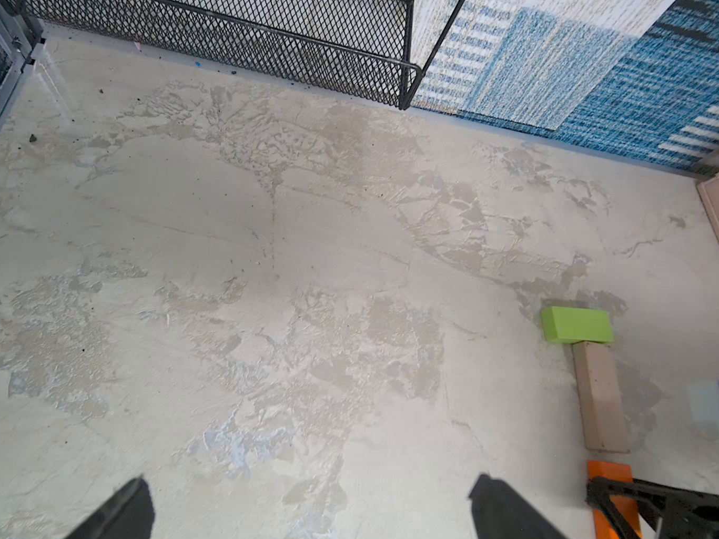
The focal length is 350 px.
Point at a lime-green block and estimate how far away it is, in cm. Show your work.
Position in the image: (570, 324)
Edges: (542, 324), (610, 324)
Size in pixels = 610 - 542 = 68 px
Physical size ≈ 6.5 cm
Distance = focal length * physical size / size in pixels = 350 * 6.5 / 68 = 33.5 cm
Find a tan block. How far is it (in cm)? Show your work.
Position in the image: (605, 427)
Edges: (579, 400), (620, 395)
Size in pixels = sqrt((620 - 579)^2 + (400 - 395)^2) = 41 px
Physical size ≈ 3.9 cm
Distance = focal length * physical size / size in pixels = 350 * 3.9 / 41 = 33.3 cm
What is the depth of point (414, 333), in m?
0.317
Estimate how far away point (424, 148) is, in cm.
39.0
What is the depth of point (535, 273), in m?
0.361
